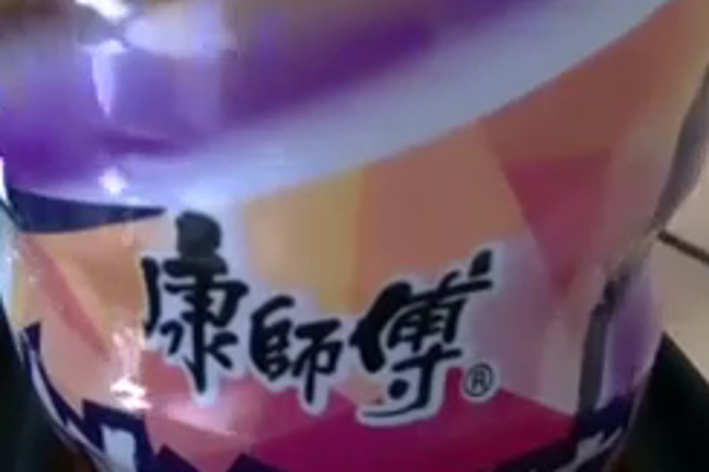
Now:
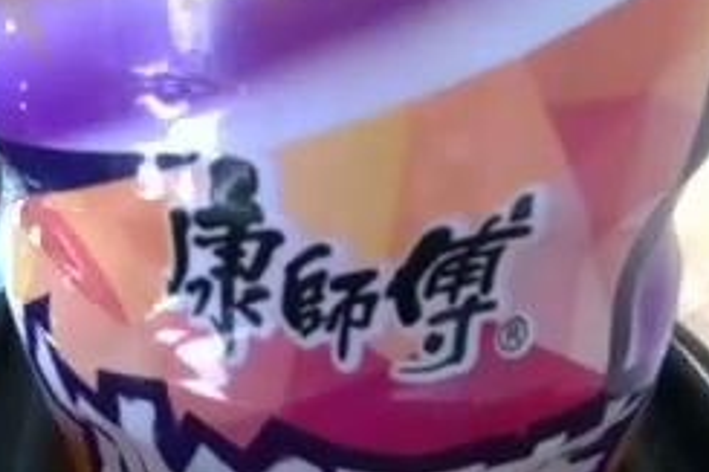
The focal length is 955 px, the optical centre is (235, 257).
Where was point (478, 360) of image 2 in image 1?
moved
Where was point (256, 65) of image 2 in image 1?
moved
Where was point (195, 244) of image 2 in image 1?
moved
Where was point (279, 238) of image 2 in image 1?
moved
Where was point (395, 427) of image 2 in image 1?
moved
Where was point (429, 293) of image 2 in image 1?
moved
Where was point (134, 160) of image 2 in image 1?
moved
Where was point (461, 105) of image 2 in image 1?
moved
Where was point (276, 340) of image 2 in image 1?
moved
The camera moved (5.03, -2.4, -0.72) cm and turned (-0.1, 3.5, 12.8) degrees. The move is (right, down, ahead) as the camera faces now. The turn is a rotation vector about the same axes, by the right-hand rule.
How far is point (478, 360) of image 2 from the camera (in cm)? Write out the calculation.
In image 1: it moved, so can't triangulate
Depth by eye ~ 6.7 cm
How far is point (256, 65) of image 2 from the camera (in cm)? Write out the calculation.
In image 1: it moved, so can't triangulate
Depth by eye ~ 5.7 cm
